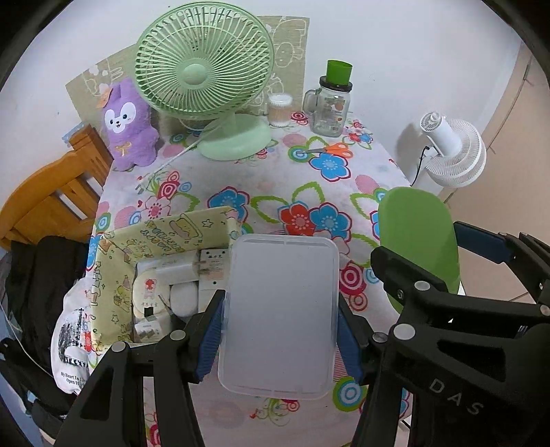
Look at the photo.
Prompt: Work out how far the spot at pixel (341, 77) is from the camera's viewpoint.
Response: 319 mm

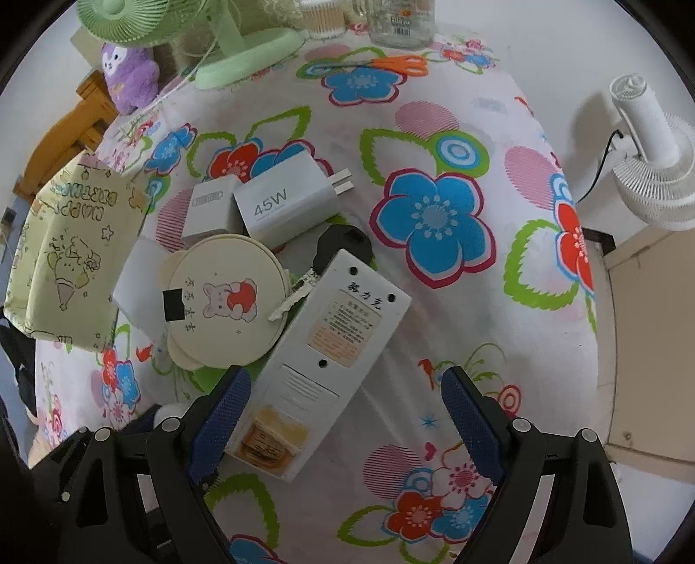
Prompt: Work out how far the spot at pixel (256, 348) is from the camera's viewpoint.
Response: 131 mm

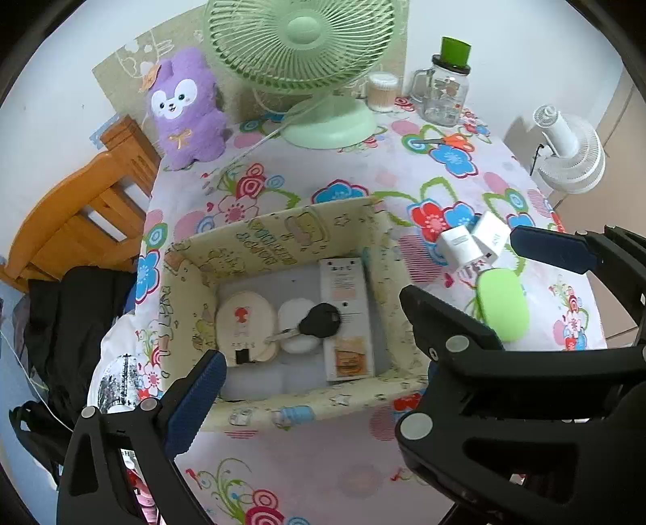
Prompt: Work out how far the spot at pixel (300, 97) is from the camera's viewpoint.
Response: 404 mm

